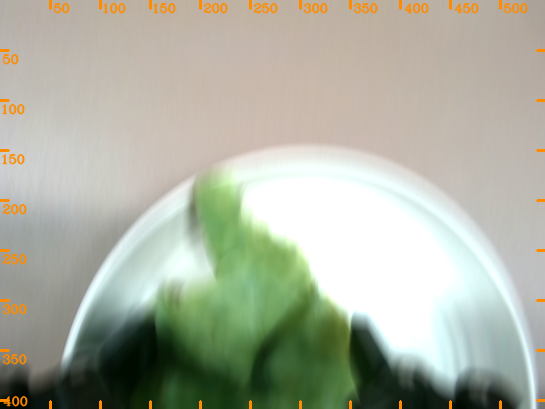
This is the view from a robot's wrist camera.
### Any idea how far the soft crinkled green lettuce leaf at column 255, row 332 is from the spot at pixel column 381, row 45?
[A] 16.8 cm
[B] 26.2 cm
A

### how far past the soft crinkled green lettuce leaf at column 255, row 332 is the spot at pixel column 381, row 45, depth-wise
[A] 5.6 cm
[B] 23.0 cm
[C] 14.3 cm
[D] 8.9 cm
A

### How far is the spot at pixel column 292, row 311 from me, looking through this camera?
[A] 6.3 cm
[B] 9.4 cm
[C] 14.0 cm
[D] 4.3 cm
C

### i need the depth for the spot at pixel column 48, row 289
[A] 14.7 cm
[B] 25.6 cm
A

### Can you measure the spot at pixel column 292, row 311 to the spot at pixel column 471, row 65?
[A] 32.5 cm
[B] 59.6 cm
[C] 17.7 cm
C

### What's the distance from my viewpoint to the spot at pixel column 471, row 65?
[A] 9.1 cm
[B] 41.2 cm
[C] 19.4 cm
C

